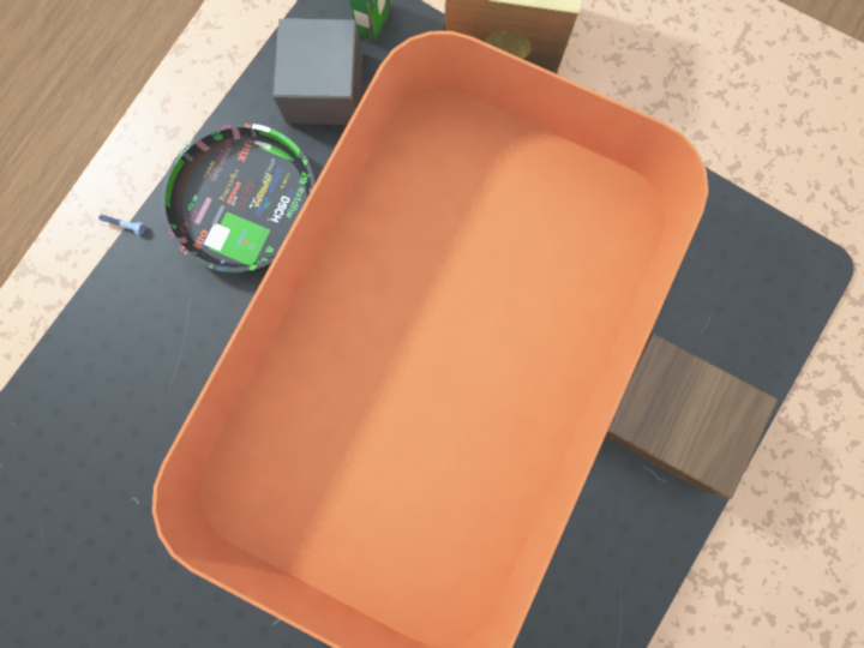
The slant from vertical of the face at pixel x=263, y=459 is 90 degrees.
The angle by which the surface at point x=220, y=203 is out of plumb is 90 degrees.
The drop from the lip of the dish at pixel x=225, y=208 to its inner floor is 12 mm.
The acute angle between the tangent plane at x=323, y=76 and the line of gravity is 90 degrees.
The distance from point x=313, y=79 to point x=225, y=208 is 89 mm.
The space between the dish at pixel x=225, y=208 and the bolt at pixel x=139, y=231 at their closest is 17 mm.
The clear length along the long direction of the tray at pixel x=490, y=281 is 289 mm.
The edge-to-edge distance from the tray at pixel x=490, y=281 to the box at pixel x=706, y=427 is 4 mm.
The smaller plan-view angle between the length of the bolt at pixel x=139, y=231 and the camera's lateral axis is 17 degrees.
